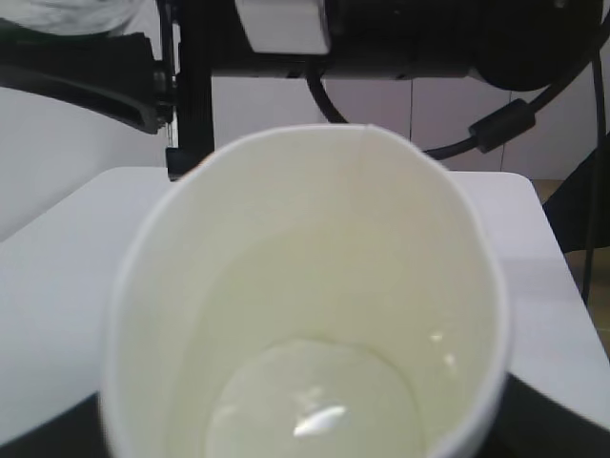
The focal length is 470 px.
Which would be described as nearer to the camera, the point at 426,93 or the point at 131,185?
the point at 131,185

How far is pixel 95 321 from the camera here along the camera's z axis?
0.394 metres

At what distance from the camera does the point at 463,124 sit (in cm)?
180.6

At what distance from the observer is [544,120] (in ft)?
5.996

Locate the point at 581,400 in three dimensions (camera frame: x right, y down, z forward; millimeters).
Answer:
(174, 118, 298)

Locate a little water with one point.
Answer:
(315, 406)

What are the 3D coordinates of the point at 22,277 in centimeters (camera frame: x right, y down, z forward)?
(-27.4, 6.2, 45.9)

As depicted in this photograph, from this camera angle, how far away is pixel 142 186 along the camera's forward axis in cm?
63.3

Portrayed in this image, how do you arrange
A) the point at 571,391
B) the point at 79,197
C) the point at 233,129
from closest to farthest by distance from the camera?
the point at 571,391 < the point at 79,197 < the point at 233,129

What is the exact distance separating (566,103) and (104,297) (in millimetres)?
1863

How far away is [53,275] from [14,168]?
0.541 feet

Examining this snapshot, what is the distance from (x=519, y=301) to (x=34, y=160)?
0.550 meters

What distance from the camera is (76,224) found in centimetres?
54.9

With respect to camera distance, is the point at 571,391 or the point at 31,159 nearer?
the point at 571,391

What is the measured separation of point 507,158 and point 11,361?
1.909 metres

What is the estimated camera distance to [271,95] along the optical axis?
85.9 centimetres

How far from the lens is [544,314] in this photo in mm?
369

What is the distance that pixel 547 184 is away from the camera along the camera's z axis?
79.64 inches
